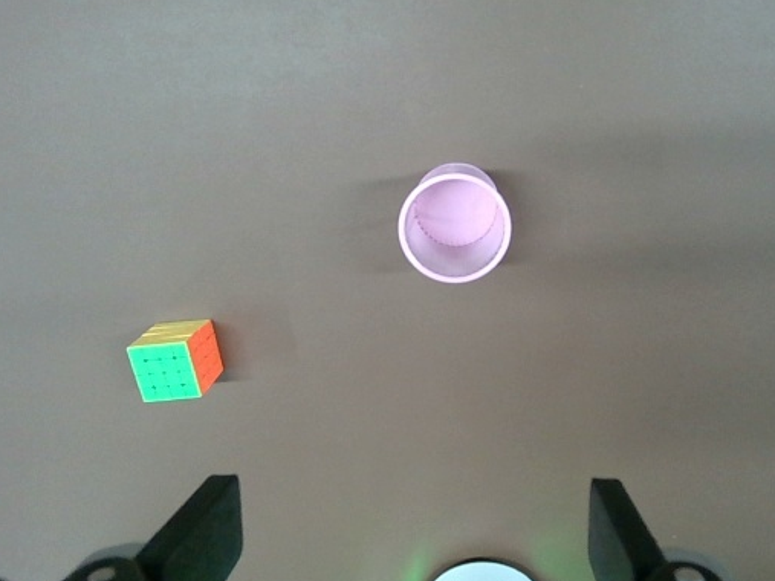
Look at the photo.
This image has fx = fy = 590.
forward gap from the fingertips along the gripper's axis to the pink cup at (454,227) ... 41.4 cm
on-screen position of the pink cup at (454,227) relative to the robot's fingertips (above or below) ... above
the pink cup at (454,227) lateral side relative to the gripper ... right
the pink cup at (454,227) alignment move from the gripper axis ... right 1.2 cm, up 8.9 cm
